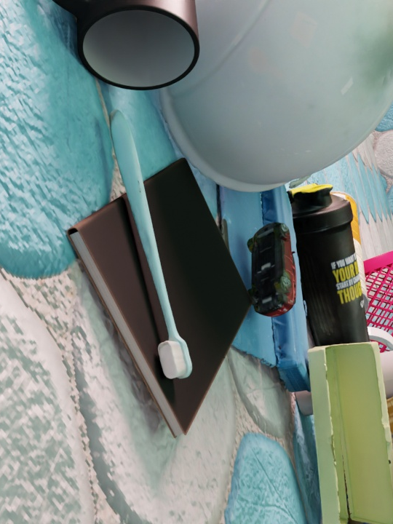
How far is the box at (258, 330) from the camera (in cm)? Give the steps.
Edge pixels: (271, 190), (289, 390)
Actual span across the view: about 20.7 cm
Span in pixels = sqrt((289 - 271)^2 + (390 - 190)^2) = 201 px
Focal length: about 670 px
Depth = focal length * actual span / span in pixels = 670 * 20.7 / 201 = 69.0 cm
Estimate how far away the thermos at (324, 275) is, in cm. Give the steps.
Edge pixels: (317, 184), (339, 344)
Actual span across the view: about 20.7 cm
Span in pixels = sqrt((339 - 317)^2 + (344 - 184)^2) = 162 px
Depth = focal length * actual span / span in pixels = 670 * 20.7 / 162 = 85.6 cm
